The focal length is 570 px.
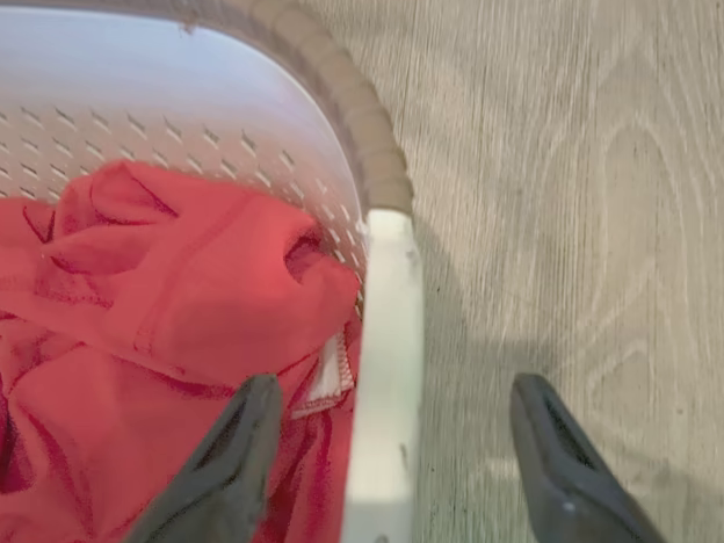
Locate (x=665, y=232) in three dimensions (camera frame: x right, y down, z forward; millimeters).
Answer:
(151, -19, 281)

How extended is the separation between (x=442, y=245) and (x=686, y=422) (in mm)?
141

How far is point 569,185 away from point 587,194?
0.035ft

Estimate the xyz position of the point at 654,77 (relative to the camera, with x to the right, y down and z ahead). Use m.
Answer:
(0.159, -0.106, 0.308)

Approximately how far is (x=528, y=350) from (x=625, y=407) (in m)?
0.051

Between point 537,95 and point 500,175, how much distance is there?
0.172 ft

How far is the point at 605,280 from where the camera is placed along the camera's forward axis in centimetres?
27.7

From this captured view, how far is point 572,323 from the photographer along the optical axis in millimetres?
273

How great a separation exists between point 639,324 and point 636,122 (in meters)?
0.111

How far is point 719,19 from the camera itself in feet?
1.030

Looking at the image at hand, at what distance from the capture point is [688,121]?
0.298 meters

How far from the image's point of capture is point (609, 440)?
0.253 metres

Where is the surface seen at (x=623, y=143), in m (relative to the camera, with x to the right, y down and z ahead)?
(0.138, -0.068, 0.299)

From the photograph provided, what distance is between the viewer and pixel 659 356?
26.2cm

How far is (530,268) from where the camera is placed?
284mm

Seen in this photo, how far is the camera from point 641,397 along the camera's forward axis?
25.7 cm

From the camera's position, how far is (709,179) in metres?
0.286

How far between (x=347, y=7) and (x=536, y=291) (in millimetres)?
204

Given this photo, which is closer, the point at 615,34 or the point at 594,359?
the point at 594,359
